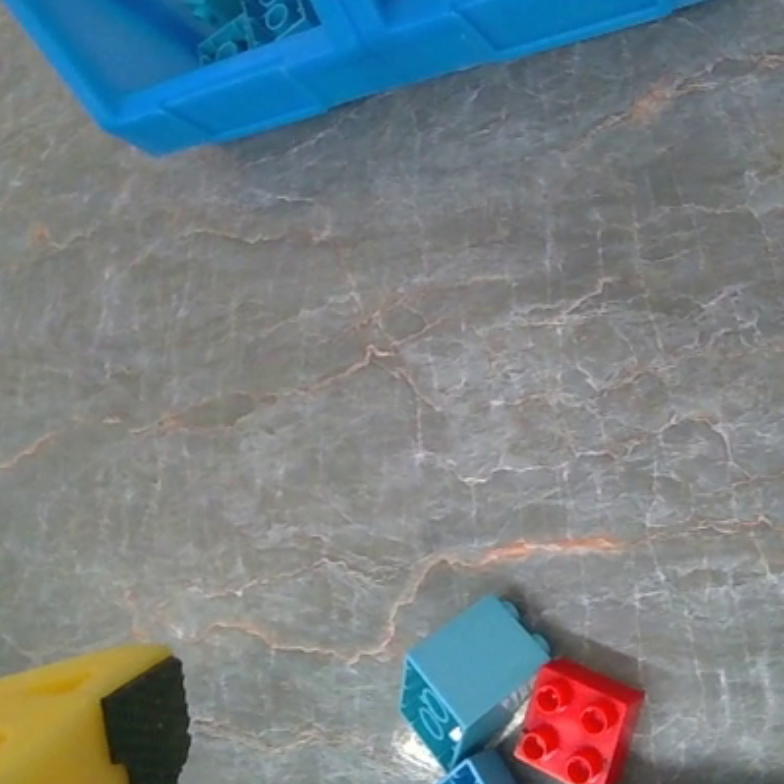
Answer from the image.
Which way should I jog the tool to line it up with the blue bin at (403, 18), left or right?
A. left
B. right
A
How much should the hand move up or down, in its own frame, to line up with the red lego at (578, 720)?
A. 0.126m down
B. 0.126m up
A
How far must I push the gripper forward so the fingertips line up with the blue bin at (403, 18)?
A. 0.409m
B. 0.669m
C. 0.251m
C
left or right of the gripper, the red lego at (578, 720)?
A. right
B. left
A
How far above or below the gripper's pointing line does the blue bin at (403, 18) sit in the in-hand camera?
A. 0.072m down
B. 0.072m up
B
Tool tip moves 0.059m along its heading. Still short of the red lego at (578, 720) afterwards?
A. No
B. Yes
B
